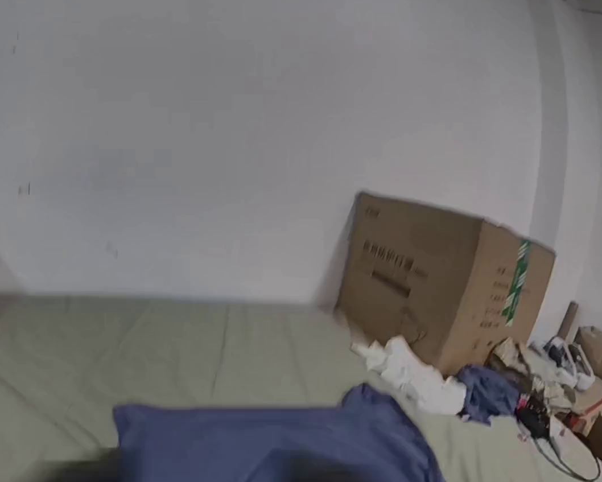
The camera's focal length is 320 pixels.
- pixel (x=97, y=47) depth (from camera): 85.7 cm
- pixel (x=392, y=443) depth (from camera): 56.3 cm
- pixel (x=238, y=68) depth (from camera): 107.1 cm
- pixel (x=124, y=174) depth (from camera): 97.9 cm
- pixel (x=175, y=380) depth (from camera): 61.6 cm
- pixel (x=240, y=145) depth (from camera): 112.6 cm
